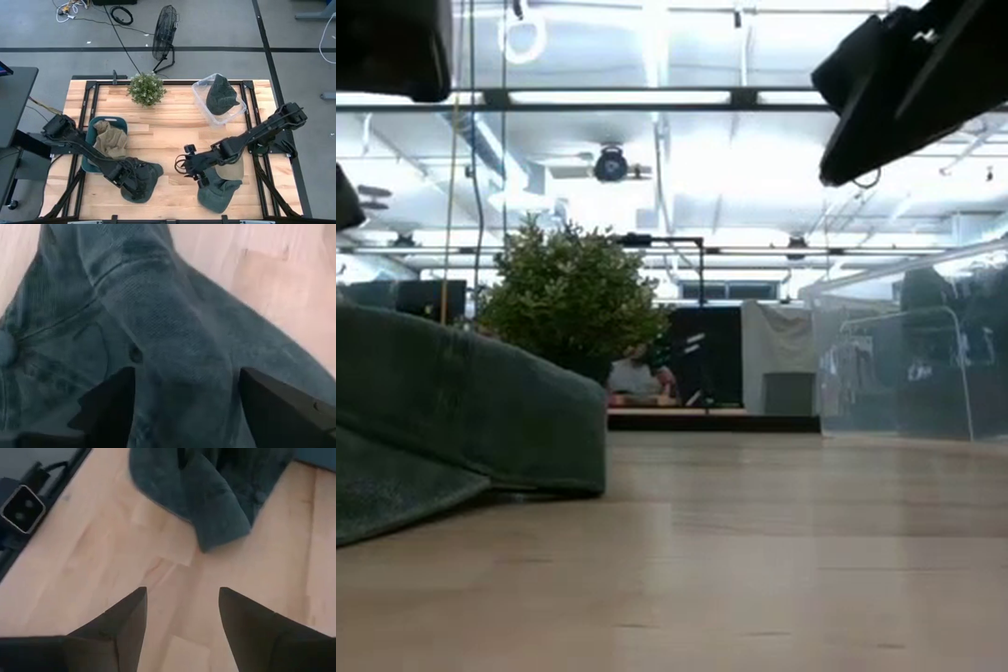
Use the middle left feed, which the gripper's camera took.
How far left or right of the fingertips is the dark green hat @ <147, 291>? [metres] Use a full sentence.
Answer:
The off-center distance of the dark green hat @ <147, 291> from the gripper centerline is 0.016 meters to the left.
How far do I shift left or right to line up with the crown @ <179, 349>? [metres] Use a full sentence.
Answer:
With respect to the gripper tips, the lateral displacement of the crown @ <179, 349> is 0.005 meters to the left.
